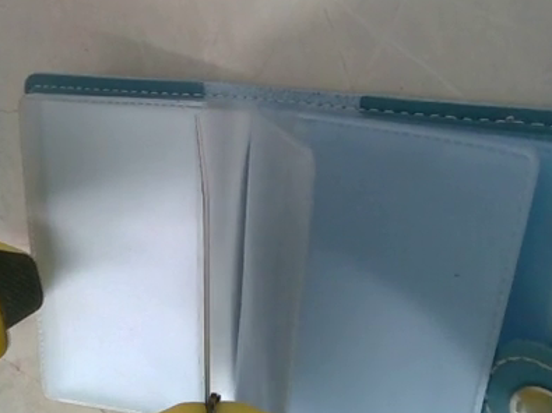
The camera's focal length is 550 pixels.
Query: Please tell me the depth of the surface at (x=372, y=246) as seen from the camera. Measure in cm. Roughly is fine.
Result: 11 centimeters
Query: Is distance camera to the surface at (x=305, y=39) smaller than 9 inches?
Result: yes
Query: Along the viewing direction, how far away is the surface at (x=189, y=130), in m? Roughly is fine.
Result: 0.14 meters
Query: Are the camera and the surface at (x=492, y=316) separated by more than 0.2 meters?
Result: no
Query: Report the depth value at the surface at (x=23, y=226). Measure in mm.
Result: 197 millimeters
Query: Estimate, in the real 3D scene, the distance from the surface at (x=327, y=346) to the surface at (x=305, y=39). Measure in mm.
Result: 69 millimeters
